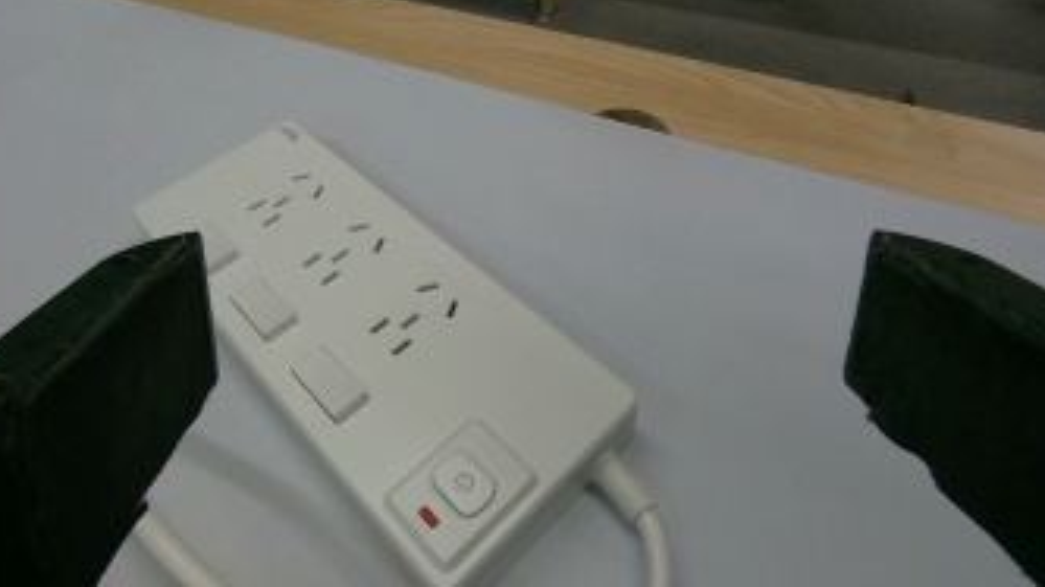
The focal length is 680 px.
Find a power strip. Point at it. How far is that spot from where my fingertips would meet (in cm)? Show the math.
Where the fingertips would meet: at (523, 249), depth ≈ 11.2 cm
Power strip: at (459, 412), depth ≈ 21.9 cm
Forward = object depth - fingertip depth = 21.9 - 11.2 = 10.7 cm
Right of the fingertips ≈ -1.2 cm
Down from the fingertips ≈ 5.9 cm
Straight-line distance = √(forward² + right² + down²) = √(10.7² + (-1.2)² + 5.9²) = 12.3 cm
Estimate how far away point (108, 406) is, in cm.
6.9
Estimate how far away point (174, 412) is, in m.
0.08
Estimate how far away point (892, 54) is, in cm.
139.2
